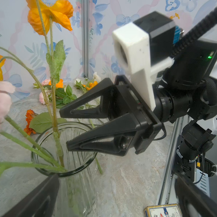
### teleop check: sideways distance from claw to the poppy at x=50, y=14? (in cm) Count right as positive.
-11

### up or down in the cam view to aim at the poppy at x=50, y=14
up

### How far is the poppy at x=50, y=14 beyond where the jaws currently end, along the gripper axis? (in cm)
18

